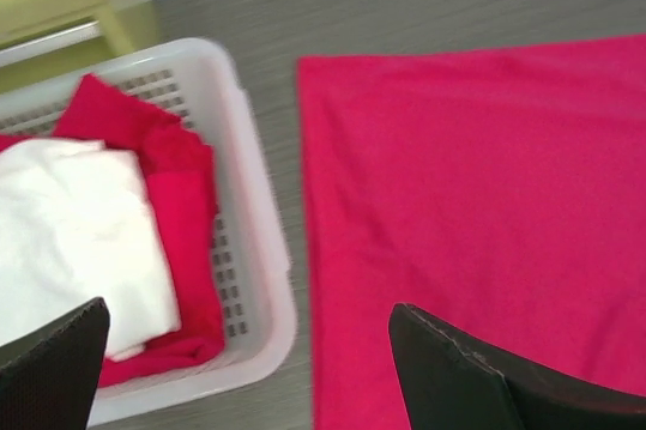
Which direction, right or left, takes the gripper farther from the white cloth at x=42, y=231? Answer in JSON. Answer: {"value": "right"}
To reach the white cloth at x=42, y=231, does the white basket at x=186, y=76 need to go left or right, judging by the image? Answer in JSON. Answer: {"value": "left"}
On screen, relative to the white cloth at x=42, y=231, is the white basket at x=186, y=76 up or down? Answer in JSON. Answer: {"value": "up"}
